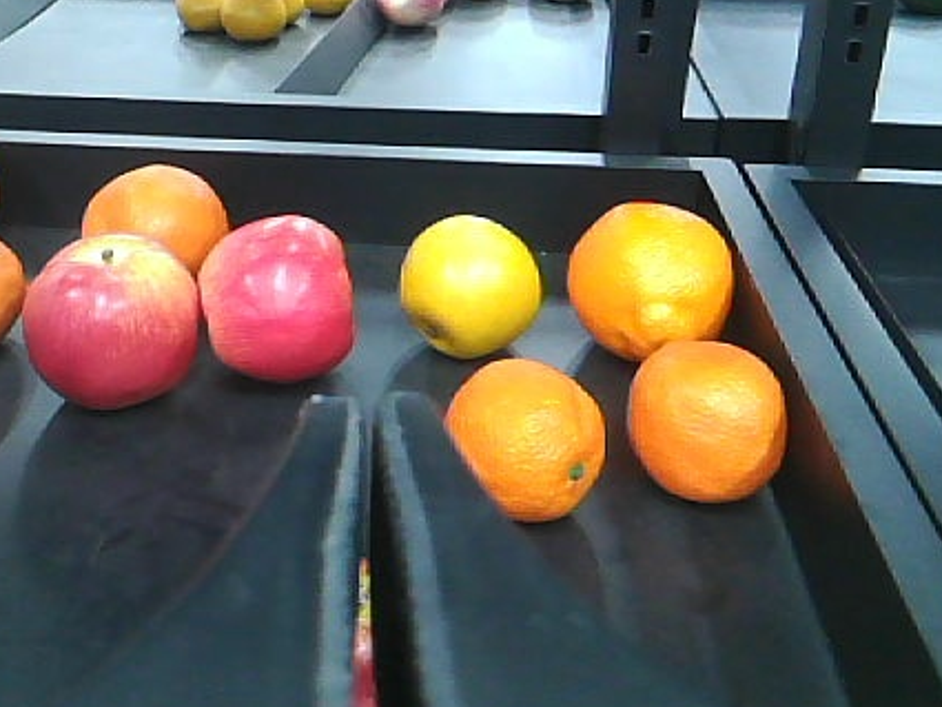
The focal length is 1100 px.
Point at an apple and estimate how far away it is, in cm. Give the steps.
Location: (111, 304)
Opposite edges: (23, 321), (198, 321)
Size in pixels = 198 - 23 = 175 px
Actual size ≈ 9.1 cm
Distance from the camera = focal length · actual size / size in pixels = 1100 · 9.1 / 175 = 57.2 cm
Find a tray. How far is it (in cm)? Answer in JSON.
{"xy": [938, 273], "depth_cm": 74.8}
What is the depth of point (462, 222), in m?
0.65
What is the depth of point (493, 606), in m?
0.08
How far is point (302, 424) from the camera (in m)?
0.11
